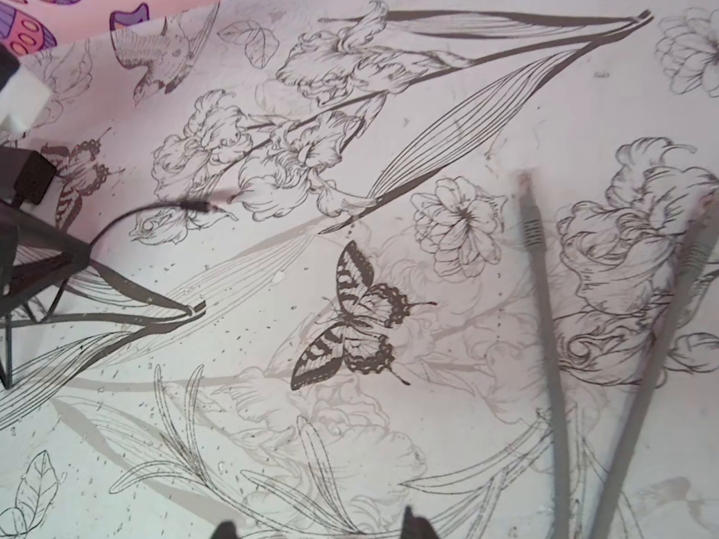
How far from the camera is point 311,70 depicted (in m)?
0.359

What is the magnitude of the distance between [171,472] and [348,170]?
8.13 inches

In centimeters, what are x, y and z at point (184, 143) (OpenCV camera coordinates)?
(-13.6, -9.1, 35.4)

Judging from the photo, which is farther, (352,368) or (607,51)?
(607,51)

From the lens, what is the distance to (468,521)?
8.87 inches

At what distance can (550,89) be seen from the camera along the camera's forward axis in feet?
1.030

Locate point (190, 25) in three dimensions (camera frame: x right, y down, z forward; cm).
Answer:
(-15.1, -20.2, 40.8)

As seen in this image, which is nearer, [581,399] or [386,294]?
[581,399]

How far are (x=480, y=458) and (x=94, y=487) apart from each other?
21.9cm

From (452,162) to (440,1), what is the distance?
13.7 cm

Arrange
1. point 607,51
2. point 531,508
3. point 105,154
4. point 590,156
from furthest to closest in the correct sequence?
point 105,154 > point 607,51 > point 590,156 > point 531,508

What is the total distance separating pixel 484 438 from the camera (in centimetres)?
23.9

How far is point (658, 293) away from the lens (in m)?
0.253

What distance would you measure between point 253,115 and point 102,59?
0.181 meters

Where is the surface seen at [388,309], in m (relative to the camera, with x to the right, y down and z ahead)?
(0.016, 0.022, 0.273)

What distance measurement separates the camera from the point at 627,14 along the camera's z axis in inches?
12.83

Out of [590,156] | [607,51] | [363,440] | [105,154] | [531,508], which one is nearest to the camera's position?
[531,508]

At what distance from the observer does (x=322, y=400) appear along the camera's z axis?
0.852ft

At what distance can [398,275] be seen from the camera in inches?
11.08

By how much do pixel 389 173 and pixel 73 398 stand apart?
24.6 cm

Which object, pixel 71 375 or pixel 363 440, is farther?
pixel 71 375

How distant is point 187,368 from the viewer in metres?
0.281

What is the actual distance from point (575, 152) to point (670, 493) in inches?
6.87
